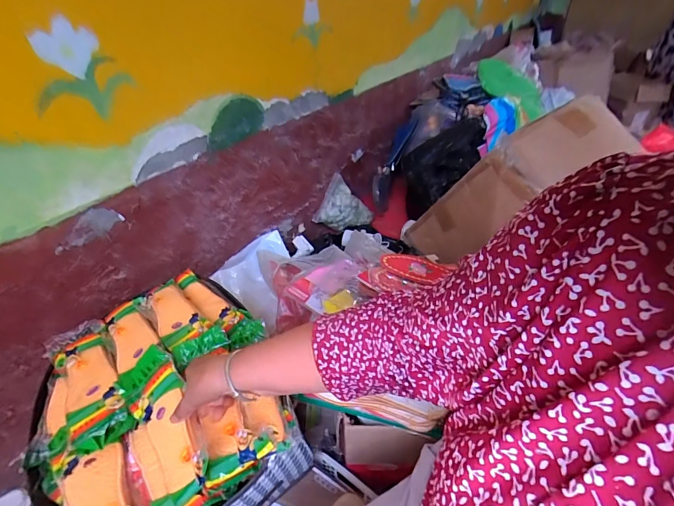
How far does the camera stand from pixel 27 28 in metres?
0.618

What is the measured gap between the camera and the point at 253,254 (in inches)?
43.30

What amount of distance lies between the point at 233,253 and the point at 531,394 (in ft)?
3.308

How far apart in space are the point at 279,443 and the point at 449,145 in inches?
48.60

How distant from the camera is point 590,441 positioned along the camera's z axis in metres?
0.173

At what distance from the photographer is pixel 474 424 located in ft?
0.862

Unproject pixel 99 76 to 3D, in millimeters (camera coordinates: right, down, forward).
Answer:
(-461, -342, 710)

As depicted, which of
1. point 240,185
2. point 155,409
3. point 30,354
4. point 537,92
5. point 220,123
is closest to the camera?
point 155,409

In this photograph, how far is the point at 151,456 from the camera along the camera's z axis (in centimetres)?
49.2

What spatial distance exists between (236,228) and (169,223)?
230 mm

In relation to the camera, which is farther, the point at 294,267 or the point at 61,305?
the point at 294,267

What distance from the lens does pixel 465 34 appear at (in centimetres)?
200.7

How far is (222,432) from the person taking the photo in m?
0.494

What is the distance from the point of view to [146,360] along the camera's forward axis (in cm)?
55.8

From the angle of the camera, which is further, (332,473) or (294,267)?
(294,267)

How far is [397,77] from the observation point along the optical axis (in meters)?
1.639

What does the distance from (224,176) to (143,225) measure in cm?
26.3

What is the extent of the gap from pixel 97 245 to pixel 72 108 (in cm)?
27.8

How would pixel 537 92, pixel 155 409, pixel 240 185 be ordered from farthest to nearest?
pixel 537 92 → pixel 240 185 → pixel 155 409

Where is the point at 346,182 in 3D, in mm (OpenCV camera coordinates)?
(39, -296, 1533)

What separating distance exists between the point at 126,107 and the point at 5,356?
553 millimetres

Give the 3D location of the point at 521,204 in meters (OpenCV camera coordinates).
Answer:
(0.358, -0.094, 0.712)
